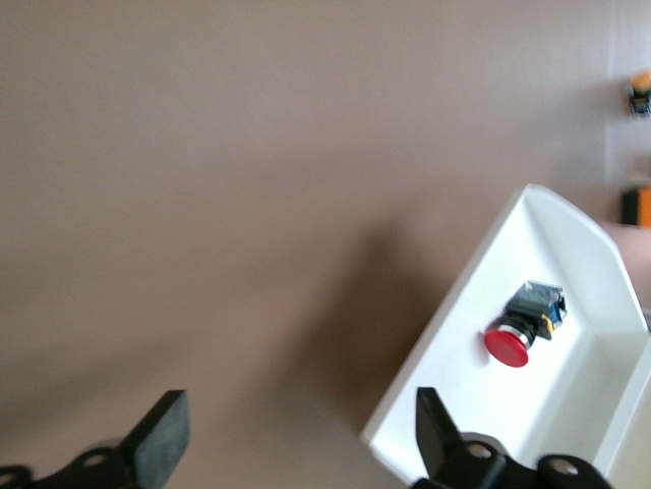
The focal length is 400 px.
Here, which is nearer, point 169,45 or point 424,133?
point 169,45

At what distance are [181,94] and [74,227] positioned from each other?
0.426 feet

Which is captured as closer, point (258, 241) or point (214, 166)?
point (214, 166)

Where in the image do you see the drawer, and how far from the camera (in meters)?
[570,246], 0.382 meters

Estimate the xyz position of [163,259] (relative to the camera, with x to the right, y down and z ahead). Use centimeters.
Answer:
(-13.6, 0.9, 32.4)

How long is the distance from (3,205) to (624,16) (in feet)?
3.058

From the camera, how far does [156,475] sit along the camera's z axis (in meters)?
0.123

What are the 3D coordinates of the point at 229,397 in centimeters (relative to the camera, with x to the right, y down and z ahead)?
(-9.5, 14.3, 37.8)

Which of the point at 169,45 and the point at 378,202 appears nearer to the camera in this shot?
the point at 169,45

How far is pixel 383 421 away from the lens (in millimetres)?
287

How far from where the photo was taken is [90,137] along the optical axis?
282mm

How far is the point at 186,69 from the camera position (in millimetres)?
311

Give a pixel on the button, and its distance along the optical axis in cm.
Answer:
(514, 341), 33.9 cm

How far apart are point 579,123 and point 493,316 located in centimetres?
49.5

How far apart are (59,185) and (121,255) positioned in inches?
2.53

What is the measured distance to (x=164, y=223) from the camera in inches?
12.60

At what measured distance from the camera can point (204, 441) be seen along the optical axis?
37.0 centimetres

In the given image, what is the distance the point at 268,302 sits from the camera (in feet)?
1.262

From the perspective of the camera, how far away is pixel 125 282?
31.1cm
